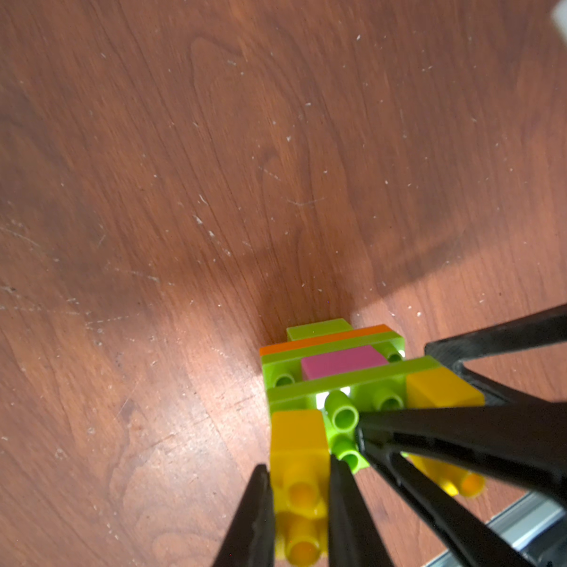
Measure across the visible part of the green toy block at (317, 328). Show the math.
True size ≈ 3.3 cm
Opposite edges: (287, 334), (348, 323)
Size in the image = √((348 − 287)² + (334 − 323)²) = 62 px
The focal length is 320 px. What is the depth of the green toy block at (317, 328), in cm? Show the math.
Distance = focal length × true size / size in the image = 320 × 3.3 / 62 = 17.0 cm
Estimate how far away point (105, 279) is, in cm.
14.6
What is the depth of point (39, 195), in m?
0.134
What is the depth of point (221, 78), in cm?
14.2
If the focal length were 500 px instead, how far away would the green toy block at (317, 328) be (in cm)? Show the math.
Distance = focal length × true size / size in the image = 500 × 3.3 / 62 = 26.6 cm
